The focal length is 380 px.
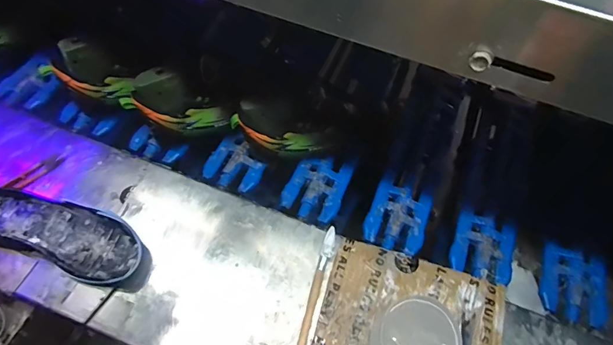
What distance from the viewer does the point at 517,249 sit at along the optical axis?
697 millimetres

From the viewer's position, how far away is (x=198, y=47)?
1.912 feet

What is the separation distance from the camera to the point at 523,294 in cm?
63.9

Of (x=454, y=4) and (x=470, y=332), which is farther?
(x=454, y=4)

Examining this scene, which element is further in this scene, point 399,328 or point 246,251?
point 246,251

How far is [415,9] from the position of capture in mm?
591

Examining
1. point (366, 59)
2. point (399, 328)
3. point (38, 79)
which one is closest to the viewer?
point (399, 328)

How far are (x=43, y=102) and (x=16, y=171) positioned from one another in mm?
172

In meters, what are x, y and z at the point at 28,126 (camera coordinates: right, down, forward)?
(-0.453, -0.075, 0.648)

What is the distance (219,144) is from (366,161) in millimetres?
261

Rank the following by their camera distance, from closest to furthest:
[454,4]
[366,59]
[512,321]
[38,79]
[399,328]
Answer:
1. [399,328]
2. [512,321]
3. [454,4]
4. [366,59]
5. [38,79]

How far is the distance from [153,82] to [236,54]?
0.134m

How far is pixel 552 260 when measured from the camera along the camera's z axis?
0.601 metres

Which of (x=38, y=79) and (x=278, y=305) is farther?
(x=38, y=79)

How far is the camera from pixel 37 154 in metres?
0.616

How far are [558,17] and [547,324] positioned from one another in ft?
1.336

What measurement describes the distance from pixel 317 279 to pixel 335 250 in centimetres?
4.8

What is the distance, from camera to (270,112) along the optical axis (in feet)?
1.944

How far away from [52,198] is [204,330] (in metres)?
0.299

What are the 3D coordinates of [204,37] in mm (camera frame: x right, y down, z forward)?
(-151, -199, 581)

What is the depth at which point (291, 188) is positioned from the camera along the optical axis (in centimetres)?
64.1

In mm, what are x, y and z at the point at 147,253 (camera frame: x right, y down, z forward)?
(-221, 113, 542)

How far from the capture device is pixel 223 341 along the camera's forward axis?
1.604ft
